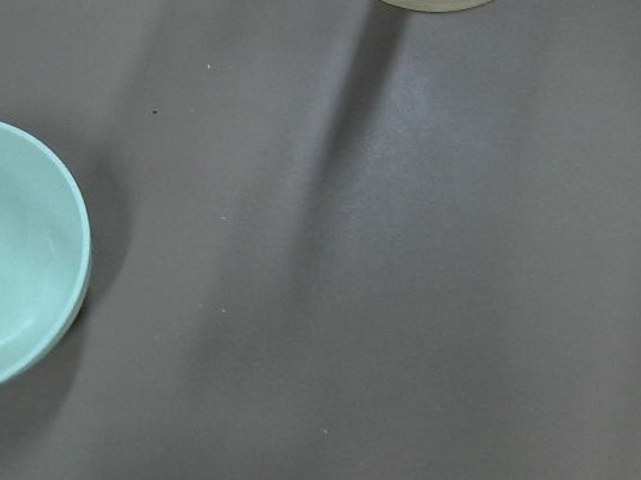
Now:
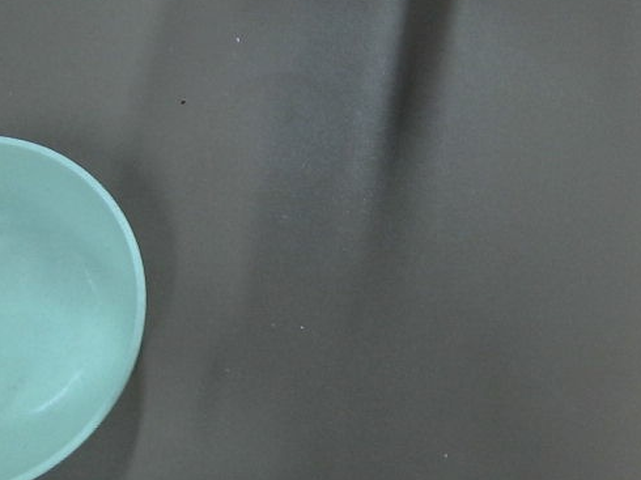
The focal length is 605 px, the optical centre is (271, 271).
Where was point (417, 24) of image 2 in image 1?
[360, 72]
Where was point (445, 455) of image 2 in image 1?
[324, 430]
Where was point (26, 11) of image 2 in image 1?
[37, 18]
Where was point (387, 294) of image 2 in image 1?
[298, 293]
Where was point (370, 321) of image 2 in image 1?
[281, 312]
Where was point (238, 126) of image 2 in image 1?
[197, 137]
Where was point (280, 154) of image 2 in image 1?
[228, 166]
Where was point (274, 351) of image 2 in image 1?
[197, 326]
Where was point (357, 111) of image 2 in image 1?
[298, 138]
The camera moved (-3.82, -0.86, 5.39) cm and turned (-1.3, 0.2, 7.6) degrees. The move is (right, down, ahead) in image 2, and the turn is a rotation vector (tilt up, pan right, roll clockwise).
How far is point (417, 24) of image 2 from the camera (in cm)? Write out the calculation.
Same point in image 1: (360, 72)
Lens distortion: small
Without the rotation = (360, 72) rotated by (1.3, -0.2, -7.6) degrees = (330, 47)
Parallax in x = 330 − 417 = -87 px
Pixels from centre = 330 − 271 = 59 px
Depth = (focal length × move right − pixels from centre × move ahead) / parallax = (605 × (-3.82) − 59 × 5.39) / (-87) = (-2311.1 − 318.01) / (-87) = -2629.11 / (-87) = 30.2 cm
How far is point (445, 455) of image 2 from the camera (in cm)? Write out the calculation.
Same point in image 1: (324, 430)
Lens distortion: small
Without the rotation = (324, 430) rotated by (1.3, -0.2, -7.6) degrees = (341, 407)
Parallax in x = 341 − 445 = -104 px
Pixels from centre = 341 − 271 = 70 px
Depth = (focal length × move right − pixels from centre × move ahead) / parallax = (605 × (-3.82) − 70 × 5.39) / (-104) = (-2311.1 − 377.3) / (-104) = -2688.4 / (-104) = 25.9 cm
